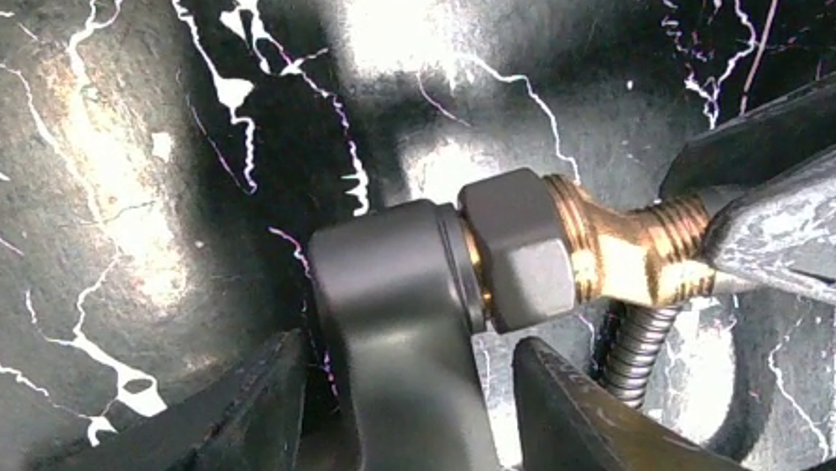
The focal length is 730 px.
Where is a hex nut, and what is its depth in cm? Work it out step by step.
Pixel: (508, 209)
Edges: (500, 177), (541, 319)
Apparent span = sqrt((541 - 500)**2 + (319 - 177)**2) = 148 px
Actual span ~ 2.8 cm
Depth = focal length * actual span / apparent span = 730 * 2.8 / 148 = 13.8 cm
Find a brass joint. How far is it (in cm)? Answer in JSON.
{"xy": [632, 256], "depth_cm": 13.7}
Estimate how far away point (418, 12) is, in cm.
17.1
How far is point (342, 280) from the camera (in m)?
0.136
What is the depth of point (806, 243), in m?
0.126
